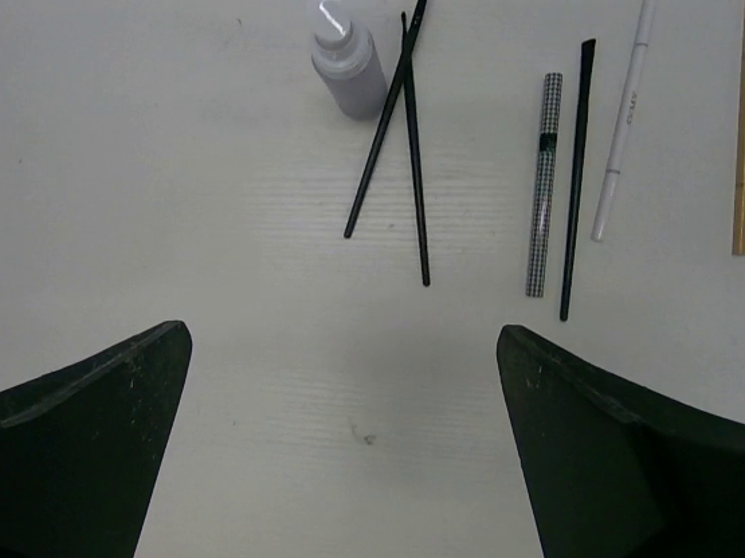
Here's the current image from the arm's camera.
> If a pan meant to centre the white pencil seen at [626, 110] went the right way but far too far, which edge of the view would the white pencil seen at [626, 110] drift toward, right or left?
left
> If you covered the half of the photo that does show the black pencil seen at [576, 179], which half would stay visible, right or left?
left
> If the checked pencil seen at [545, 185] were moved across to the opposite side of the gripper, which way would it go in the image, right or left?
left
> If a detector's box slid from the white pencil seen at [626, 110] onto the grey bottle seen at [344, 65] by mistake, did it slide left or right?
left
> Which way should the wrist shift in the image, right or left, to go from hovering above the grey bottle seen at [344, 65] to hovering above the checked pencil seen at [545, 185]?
right
